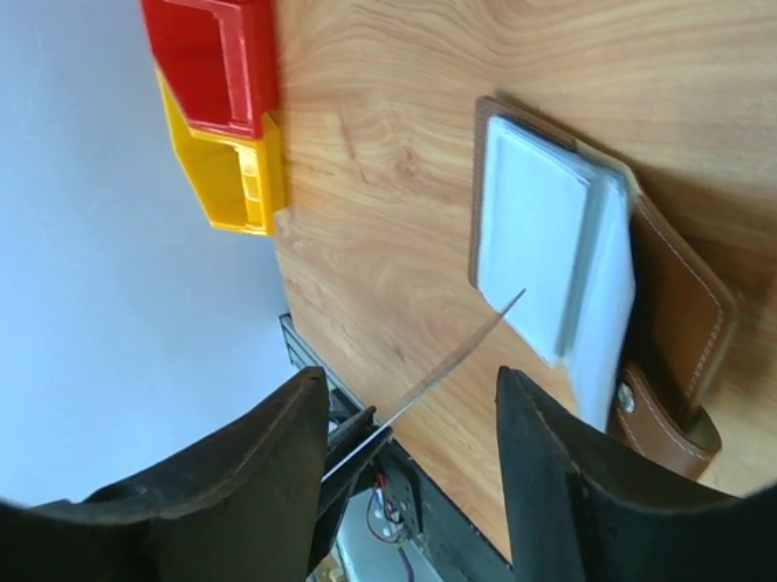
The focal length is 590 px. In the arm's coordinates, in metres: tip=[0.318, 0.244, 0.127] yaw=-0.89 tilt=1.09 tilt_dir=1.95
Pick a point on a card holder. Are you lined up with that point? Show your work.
Card holder: pixel (679, 333)
Going straight down, the gripper lands at: (649, 280)
Error right in the picture: about 0.018 m
Error up in the picture: about -0.008 m
Picture right, in the arm's axes = (cos(yaw), sin(yaw)) = (cos(-0.89), sin(-0.89)) = (0.629, -0.777)
Picture up, in the arm's axes = (-sin(yaw), cos(yaw)) = (0.777, 0.629)
Move = error right * picture right + error up * picture up = 0.018 * (0.629, -0.777) + (-0.008) * (0.777, 0.629) = (0.005, -0.019) m
New position = tip + move = (0.318, 0.244) + (0.005, -0.019) = (0.323, 0.225) m
Distance to move = sqrt(0.005^2 + (-0.019)^2) = 0.01965 m
Lined up (within 0.02 m)? 0.01965 < 0.02, so yes
